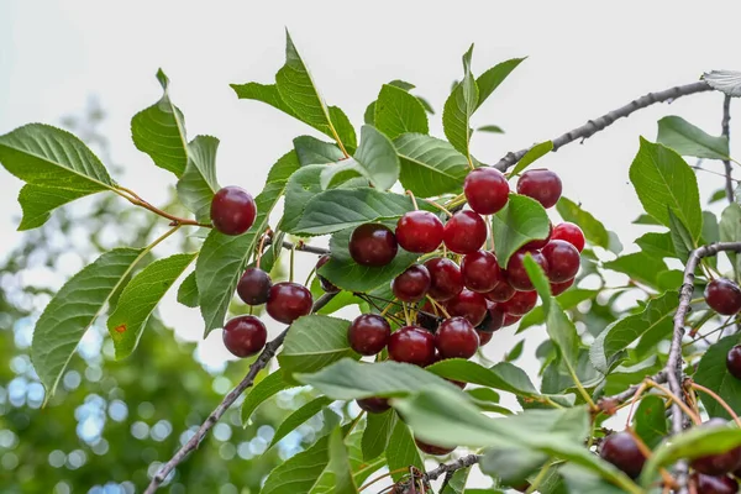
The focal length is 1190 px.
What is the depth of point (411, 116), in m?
0.510
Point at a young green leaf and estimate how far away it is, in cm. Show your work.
Position in the image: (162, 132)
Endpoints: (157, 71), (175, 175)
Size in the image = √((175 − 157)² + (175 − 71)²) = 106 px
Real size ≈ 4.0 cm
Depth = focal length × real size ÷ size in the image = 1190 × 4.0 ÷ 106 = 44.9 cm
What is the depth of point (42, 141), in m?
0.457
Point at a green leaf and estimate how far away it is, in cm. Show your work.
Position in the image: (236, 248)
Endpoints: (205, 332), (292, 151)
Size in the image = √((292 − 205)² + (332 − 151)²) = 201 px
Real size ≈ 8.1 cm
Depth = focal length × real size ÷ size in the image = 1190 × 8.1 ÷ 201 = 48.0 cm
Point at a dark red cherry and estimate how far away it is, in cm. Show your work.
Position in the image: (232, 210)
Endpoints: (232, 185), (232, 234)
Size in the image = 234 − 185 = 49 px
Real size ≈ 1.8 cm
Depth = focal length × real size ÷ size in the image = 1190 × 1.8 ÷ 49 = 43.7 cm
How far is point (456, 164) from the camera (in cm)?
48.9
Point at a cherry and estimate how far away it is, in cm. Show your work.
Position in the image: (373, 245)
Endpoints: (350, 241), (398, 248)
Size in the image = √((398 − 350)² + (248 − 241)²) = 49 px
Real size ≈ 1.9 cm
Depth = focal length × real size ÷ size in the image = 1190 × 1.9 ÷ 49 = 46.1 cm
